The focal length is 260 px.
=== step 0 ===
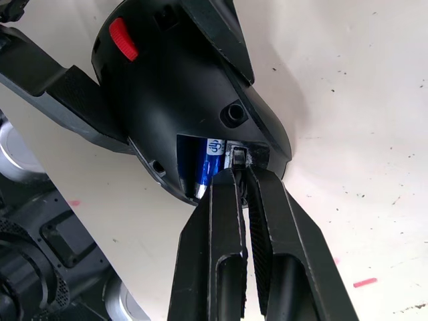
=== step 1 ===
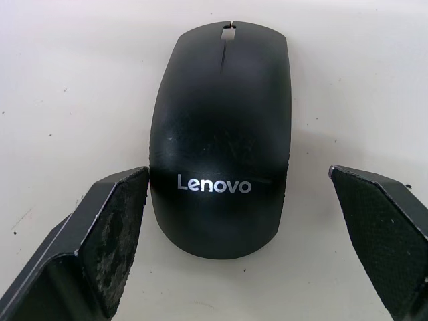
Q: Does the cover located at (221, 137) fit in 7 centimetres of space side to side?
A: yes
